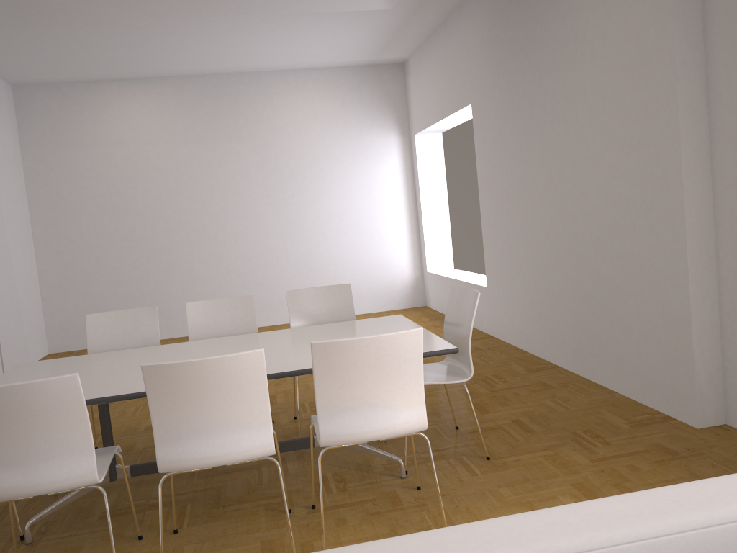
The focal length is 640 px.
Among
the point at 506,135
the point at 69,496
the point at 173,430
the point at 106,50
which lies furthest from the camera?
the point at 106,50

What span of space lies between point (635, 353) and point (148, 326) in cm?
329

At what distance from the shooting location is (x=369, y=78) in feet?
29.5

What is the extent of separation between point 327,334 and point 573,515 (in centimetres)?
279

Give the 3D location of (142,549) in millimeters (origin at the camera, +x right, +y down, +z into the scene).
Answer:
(-1032, 1306, 2909)

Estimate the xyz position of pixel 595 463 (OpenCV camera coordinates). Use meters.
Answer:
(1.19, 1.05, 3.35)

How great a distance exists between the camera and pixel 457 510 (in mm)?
2983

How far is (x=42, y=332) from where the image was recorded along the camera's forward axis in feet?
27.2

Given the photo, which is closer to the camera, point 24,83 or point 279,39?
point 279,39

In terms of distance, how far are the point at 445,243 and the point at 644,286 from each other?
513cm

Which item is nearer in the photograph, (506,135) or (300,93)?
(506,135)

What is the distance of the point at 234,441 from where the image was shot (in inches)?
102

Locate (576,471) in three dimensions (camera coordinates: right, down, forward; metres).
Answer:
(1.07, 1.07, 3.27)

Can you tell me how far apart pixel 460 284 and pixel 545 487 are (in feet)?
15.1

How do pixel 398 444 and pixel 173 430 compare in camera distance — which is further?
pixel 398 444

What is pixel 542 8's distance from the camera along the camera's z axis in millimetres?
4941

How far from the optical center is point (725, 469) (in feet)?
10.3

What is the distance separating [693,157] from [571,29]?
58.9 inches

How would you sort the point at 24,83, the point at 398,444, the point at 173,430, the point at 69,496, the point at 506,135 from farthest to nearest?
the point at 24,83 > the point at 506,135 > the point at 398,444 > the point at 69,496 > the point at 173,430

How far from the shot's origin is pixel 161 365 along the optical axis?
2.46 meters

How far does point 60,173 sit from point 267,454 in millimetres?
7006

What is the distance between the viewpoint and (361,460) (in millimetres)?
3710

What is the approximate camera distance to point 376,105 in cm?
904
